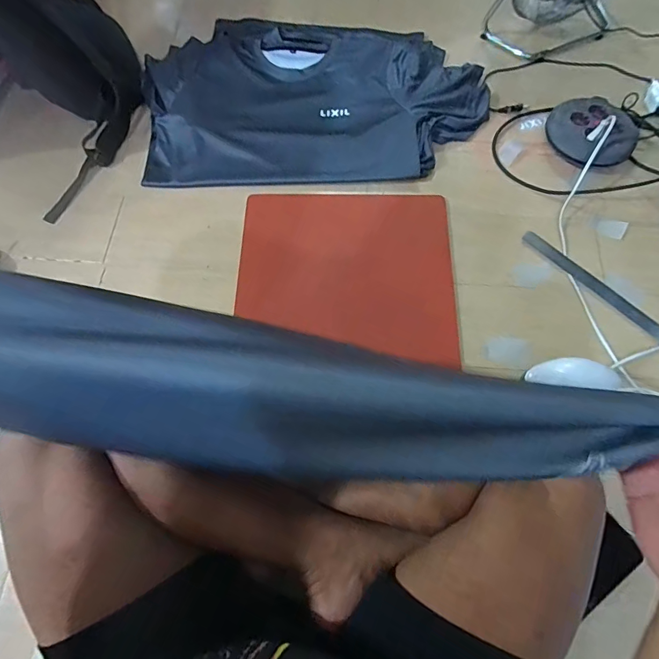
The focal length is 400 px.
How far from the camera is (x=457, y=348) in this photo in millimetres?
656

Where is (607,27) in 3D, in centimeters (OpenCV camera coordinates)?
(63.8, -69.4, 92.6)

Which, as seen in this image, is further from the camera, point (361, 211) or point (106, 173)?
point (106, 173)

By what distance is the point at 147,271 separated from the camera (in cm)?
72.5

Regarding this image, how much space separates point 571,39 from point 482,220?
1.809 ft

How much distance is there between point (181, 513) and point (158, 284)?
42.4 centimetres

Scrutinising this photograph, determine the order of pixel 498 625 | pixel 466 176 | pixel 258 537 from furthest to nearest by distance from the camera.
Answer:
pixel 466 176
pixel 258 537
pixel 498 625

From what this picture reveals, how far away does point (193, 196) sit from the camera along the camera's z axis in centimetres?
78.0

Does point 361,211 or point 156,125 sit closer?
point 361,211

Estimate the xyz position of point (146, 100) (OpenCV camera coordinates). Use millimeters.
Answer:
(-393, -493, 868)

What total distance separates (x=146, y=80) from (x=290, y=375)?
91.6 centimetres

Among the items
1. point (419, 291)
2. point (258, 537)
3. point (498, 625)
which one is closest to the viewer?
point (498, 625)

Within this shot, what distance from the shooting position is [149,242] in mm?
741

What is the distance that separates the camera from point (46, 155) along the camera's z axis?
0.855m

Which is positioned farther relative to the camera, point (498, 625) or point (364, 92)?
point (364, 92)

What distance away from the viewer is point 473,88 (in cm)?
84.1

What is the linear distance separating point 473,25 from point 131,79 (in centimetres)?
79.1

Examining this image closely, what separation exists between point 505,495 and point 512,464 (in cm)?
21.1

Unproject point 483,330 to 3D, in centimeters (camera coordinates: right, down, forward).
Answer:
(26.3, 0.1, 68.9)

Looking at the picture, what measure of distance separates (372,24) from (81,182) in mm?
764

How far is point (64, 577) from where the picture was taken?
1.333ft

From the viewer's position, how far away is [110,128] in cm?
81.0

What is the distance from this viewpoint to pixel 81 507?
1.378 ft
